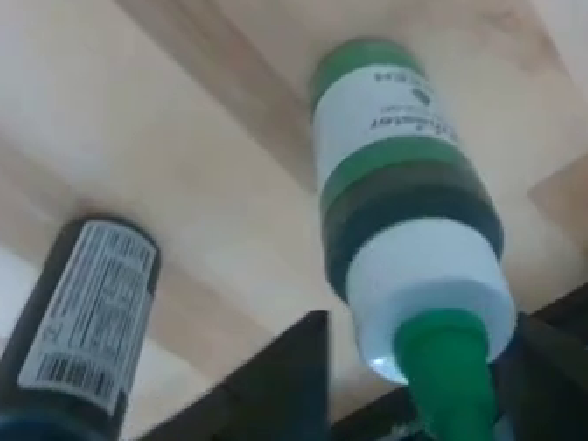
Q: Would the dark bottle at [63, 336] need a longer hook than the green-capped bottle at [403, 231] to pull it in to the camera?
A: Yes
Q: Is a rightward move in the image the correct choice for getting from the dark bottle at [63, 336] to the green-capped bottle at [403, 231]?
A: Yes
Q: Suppose a laser rangefinder on the camera measures both. Which reflection returns sooner, the dark bottle at [63, 336] or the green-capped bottle at [403, 231]?
A: The green-capped bottle
Q: Reading the image from its top edge downward, does the green-capped bottle at [403, 231] come after the dark bottle at [63, 336]?
A: No
Q: Splitting the image with a vertical line between the dark bottle at [63, 336] and the green-capped bottle at [403, 231], is the green-capped bottle at [403, 231] in the left or right part?
A: Right
Q: Sweeping a ruler's edge bottom-to-top across the picture, which object does it meet first, the green-capped bottle at [403, 231] or the dark bottle at [63, 336]?
A: The dark bottle
